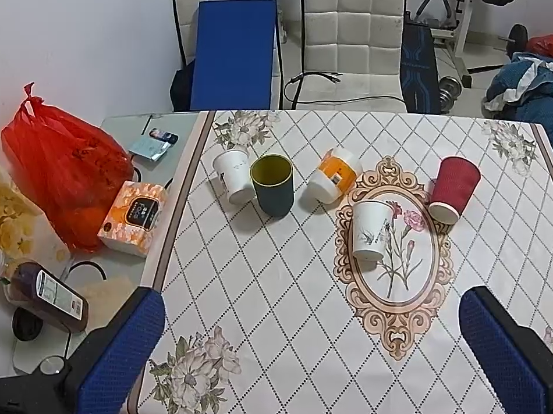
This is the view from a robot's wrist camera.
Prompt: Trimming the picture from its left side, which would disappear sooner: the orange cup at pixel (335, 177) or the white cup at pixel (231, 175)?
Response: The white cup

Prompt: From the camera's view, does putting your hand on the right side of the orange cup at pixel (335, 177) and pushing move the orange cup at pixel (335, 177) toward the white cup at pixel (231, 175)?
Response: Yes

